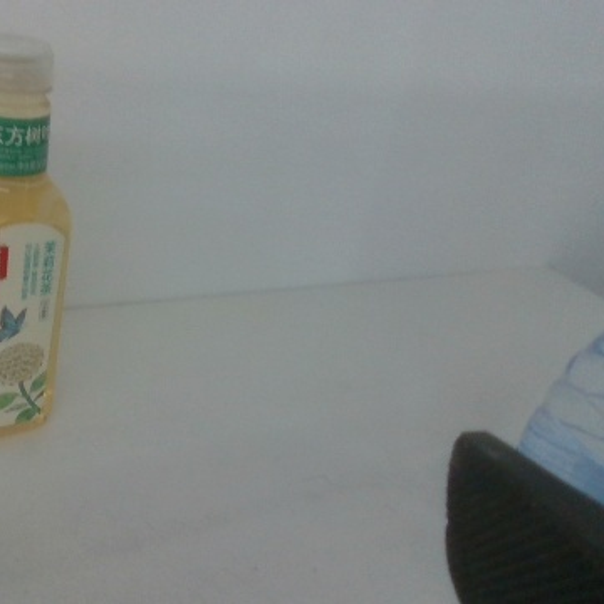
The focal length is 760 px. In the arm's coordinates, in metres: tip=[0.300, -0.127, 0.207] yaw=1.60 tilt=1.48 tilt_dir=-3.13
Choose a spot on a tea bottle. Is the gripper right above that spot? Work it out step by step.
Tea bottle: at (7, 250)
Where the gripper would land: below the image
Offset right in the image ~ -0.074 m
Offset up in the image ~ 0.243 m
Image right, in the arm's axes = (cos(yaw), sin(yaw)) = (cos(1.60), sin(1.60)) = (-0.029, 1.000)
Image up, in the arm's axes = (-sin(yaw), cos(yaw)) = (-1.000, -0.029)
Move = offset right * image right + offset up * image up = -0.074 * (-0.029, 1.000) + 0.243 * (-1.000, -0.029) = (-0.241, -0.081) m
Target = tip + move = (0.300, -0.127) + (-0.241, -0.081) = (0.059, -0.208) m
Length of the move = sqrt((-0.241)**2 + (-0.081)**2) = 0.254 m
Lined up (within 0.02 m)? 0.254 >= 0.02, so no
